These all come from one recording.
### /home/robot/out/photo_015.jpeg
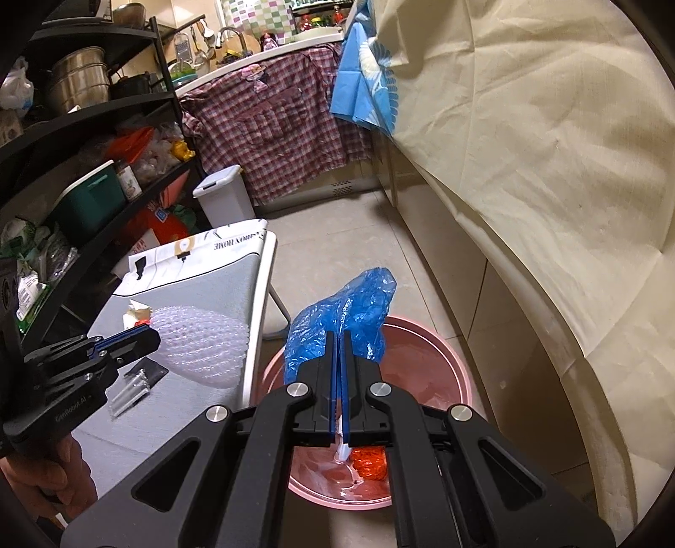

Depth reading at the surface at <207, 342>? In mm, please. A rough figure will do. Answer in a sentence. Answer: The surface at <207, 342> sits about 170 mm away.
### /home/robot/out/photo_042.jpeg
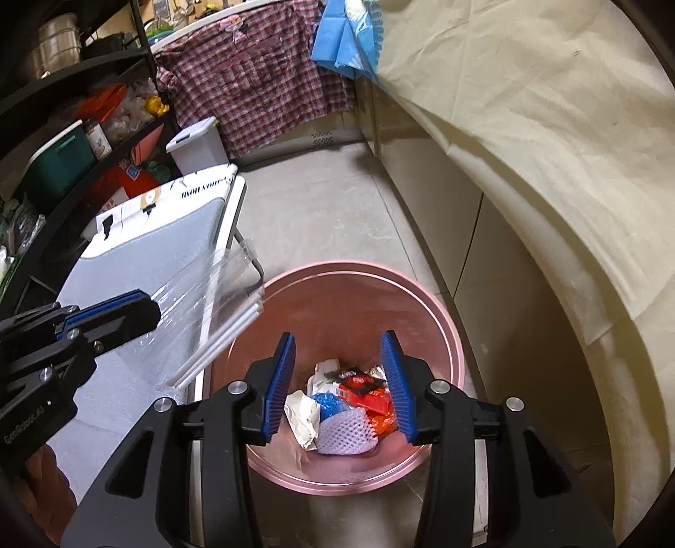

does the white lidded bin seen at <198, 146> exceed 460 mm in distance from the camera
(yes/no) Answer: yes
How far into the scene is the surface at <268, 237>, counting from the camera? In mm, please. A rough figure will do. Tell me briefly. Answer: About 806 mm from the camera.
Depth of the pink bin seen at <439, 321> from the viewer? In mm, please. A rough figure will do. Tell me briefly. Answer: 246 mm.
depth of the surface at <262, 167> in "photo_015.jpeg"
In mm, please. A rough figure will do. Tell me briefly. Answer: 1100 mm or so.
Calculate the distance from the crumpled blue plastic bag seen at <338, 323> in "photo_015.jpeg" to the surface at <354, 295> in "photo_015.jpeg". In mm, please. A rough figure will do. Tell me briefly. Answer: Roughly 22 mm.
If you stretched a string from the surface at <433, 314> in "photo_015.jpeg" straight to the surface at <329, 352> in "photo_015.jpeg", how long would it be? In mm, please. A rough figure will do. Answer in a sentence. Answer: They're about 613 mm apart.
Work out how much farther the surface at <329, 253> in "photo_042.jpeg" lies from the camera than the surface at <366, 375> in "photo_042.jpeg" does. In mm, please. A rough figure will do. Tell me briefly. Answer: About 284 mm further away.
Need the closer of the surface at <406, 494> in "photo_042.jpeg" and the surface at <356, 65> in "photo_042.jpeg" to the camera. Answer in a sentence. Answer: The surface at <406, 494> in "photo_042.jpeg" sits closer.
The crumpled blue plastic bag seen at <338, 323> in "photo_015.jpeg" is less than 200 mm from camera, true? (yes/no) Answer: yes
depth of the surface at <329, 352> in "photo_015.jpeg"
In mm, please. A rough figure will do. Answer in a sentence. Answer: Its depth is about 104 mm.
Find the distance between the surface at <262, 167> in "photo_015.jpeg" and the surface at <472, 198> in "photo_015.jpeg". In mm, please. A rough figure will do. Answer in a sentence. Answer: My estimate is 1100 mm.
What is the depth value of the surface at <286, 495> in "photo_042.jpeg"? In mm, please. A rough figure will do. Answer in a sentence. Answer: It's about 347 mm away.
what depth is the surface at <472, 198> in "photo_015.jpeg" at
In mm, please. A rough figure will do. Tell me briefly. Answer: Roughly 206 mm from the viewpoint.
